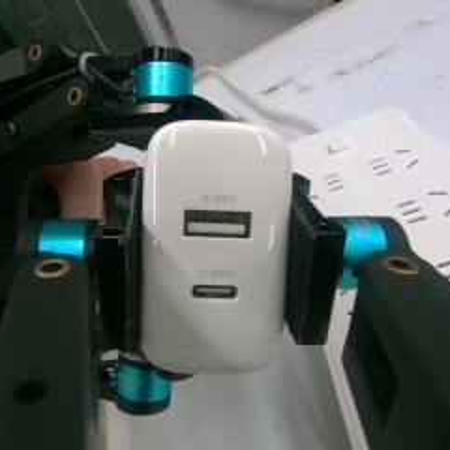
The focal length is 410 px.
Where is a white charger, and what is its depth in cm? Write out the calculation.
Pixel: (218, 164)
Edges: (206, 372), (220, 123)
Span in pixels = sqrt((220 - 206)^2 + (372 - 123)^2) = 249 px
Physical span: about 5.5 cm
Distance = focal length * physical span / span in pixels = 410 * 5.5 / 249 = 9.1 cm
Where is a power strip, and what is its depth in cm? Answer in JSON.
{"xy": [379, 171], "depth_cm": 22.1}
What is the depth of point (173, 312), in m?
0.092
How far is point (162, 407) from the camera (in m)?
0.115
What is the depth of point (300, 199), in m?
0.099
